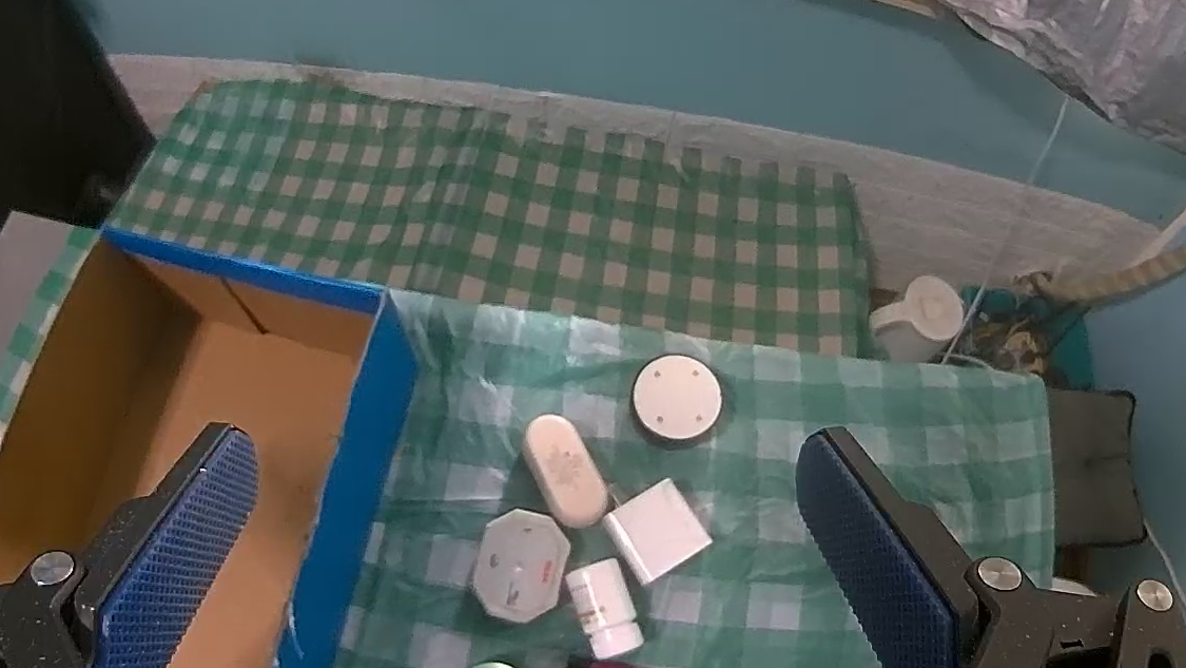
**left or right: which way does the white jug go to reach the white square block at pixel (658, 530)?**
left

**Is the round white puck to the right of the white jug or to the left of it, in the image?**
left

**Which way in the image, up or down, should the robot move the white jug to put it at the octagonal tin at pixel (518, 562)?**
down

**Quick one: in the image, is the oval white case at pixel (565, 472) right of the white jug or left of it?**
left

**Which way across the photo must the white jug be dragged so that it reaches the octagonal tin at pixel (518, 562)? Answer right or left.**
left

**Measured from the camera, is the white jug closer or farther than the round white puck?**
farther

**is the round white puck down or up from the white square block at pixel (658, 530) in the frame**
up

